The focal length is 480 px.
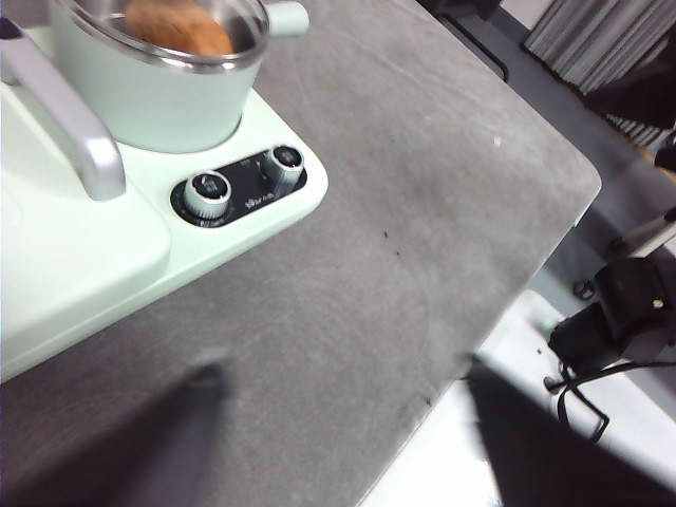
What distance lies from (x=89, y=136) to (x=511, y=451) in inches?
11.26

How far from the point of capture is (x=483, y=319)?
52.0cm

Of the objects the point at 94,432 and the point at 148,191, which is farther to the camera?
the point at 148,191

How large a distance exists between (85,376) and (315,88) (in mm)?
445

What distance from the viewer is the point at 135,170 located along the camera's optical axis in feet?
1.207

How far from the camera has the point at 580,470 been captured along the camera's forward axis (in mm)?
72

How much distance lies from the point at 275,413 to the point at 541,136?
684 mm

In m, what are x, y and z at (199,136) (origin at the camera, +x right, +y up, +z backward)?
(-0.119, 0.095, -0.390)

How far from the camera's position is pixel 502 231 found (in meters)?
0.627

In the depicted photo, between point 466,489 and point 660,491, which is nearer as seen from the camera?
point 660,491

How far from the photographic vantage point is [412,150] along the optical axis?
643mm

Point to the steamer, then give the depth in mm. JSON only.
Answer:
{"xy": [158, 100], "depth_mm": 345}

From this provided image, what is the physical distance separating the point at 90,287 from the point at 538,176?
2.170 ft

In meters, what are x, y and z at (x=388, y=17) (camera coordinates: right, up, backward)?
(0.072, 0.408, -0.830)

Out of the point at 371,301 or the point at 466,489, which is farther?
the point at 371,301

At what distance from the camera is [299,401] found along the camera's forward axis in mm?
381

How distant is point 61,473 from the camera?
2.94 inches

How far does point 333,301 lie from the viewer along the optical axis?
0.450 m
